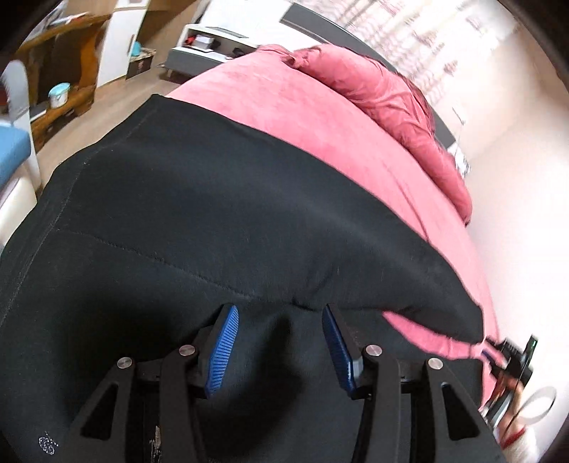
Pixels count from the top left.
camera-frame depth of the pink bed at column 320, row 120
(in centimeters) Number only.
42.7
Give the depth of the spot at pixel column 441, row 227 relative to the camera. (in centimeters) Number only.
56.7
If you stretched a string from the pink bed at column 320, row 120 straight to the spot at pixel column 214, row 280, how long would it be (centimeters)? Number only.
45.5
